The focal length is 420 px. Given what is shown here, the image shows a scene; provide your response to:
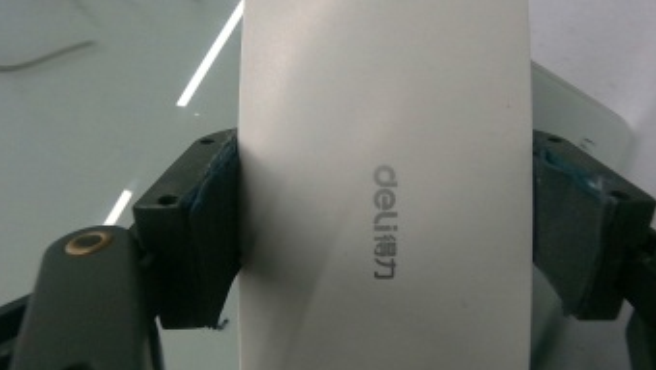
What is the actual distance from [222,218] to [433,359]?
5.2 cm

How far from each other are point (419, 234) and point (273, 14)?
56 millimetres

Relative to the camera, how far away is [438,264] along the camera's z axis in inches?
3.32

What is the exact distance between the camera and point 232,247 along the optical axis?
0.283 ft

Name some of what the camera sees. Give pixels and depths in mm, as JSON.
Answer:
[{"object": "white eraser", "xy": [384, 185], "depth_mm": 85}]

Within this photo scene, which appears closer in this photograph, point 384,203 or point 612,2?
point 384,203

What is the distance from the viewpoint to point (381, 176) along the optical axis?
0.280 ft

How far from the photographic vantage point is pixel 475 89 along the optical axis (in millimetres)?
84

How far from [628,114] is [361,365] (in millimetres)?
119

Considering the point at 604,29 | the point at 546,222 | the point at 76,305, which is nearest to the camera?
the point at 76,305

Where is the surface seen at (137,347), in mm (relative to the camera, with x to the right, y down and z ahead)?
(-22, 19, 51)

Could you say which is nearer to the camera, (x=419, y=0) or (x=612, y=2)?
(x=419, y=0)

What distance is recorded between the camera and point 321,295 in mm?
87

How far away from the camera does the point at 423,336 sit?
0.086m

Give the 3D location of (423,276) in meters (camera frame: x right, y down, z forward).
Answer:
(0.020, 0.019, 0.085)

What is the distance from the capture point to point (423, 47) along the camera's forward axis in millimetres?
86

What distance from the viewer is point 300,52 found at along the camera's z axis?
3.54 inches
